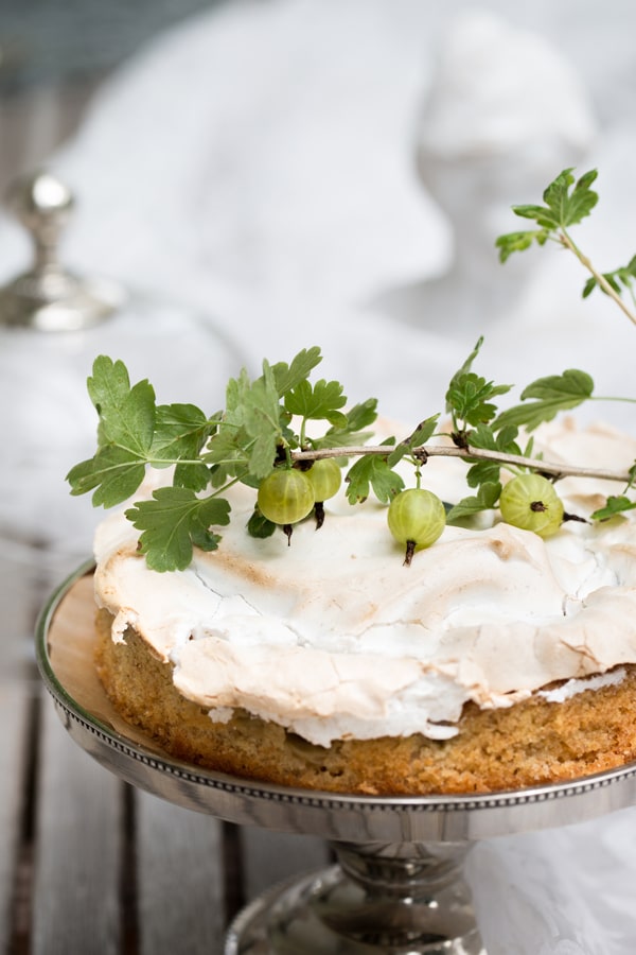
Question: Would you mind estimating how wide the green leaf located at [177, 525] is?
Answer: 3.1 cm

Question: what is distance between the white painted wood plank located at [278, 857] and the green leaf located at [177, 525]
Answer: 25.5 cm

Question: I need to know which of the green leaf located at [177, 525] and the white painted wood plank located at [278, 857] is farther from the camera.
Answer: The white painted wood plank

